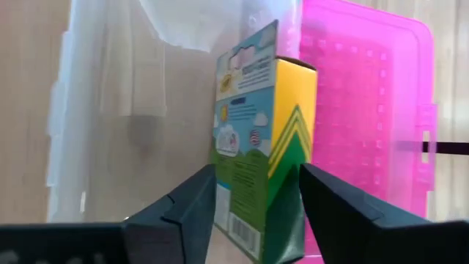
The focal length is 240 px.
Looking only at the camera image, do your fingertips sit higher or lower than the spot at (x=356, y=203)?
higher
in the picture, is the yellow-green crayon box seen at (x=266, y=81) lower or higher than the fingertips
higher
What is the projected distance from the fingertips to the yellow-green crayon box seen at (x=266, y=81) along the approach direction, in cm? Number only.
1.2
